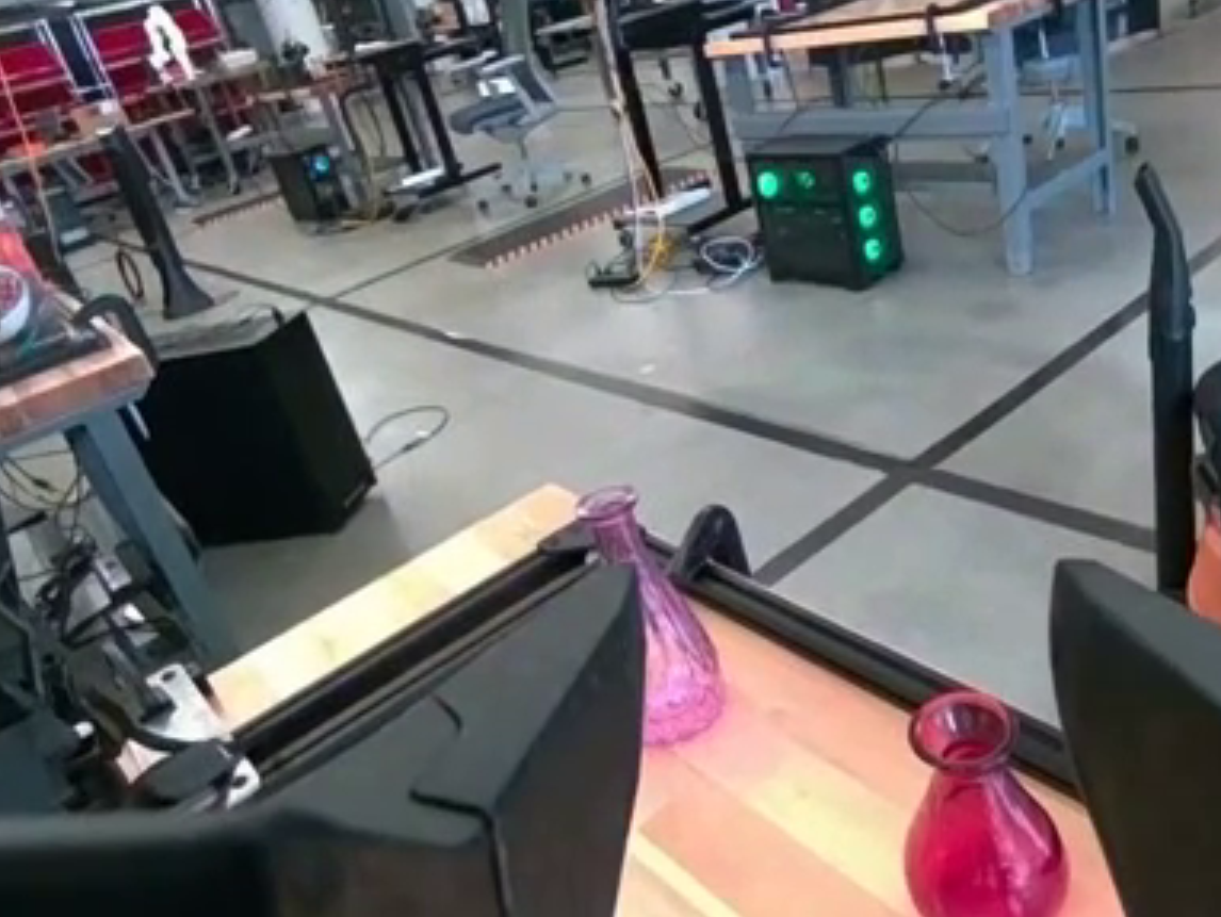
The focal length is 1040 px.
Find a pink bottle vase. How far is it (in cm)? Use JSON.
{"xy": [982, 854], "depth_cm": 42.5}
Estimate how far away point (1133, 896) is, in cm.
8.6
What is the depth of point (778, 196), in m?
3.694
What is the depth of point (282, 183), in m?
6.016
